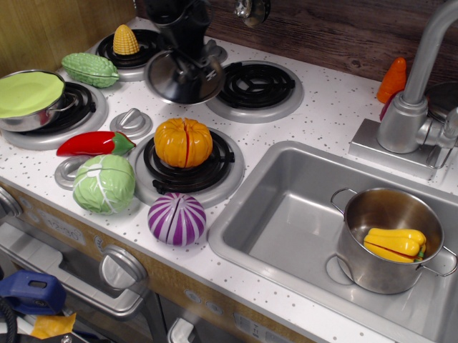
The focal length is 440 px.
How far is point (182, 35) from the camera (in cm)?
45.3
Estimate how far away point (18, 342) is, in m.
0.260
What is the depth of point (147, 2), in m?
0.406
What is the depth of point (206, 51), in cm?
45.7
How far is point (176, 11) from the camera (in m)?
0.417
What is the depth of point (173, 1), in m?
0.405
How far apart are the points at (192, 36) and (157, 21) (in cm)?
5.2
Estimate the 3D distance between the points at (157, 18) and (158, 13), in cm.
0.6
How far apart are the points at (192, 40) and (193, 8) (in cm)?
3.7
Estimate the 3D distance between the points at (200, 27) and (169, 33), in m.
0.038
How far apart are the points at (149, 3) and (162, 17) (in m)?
0.021
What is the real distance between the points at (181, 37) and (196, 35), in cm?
1.9
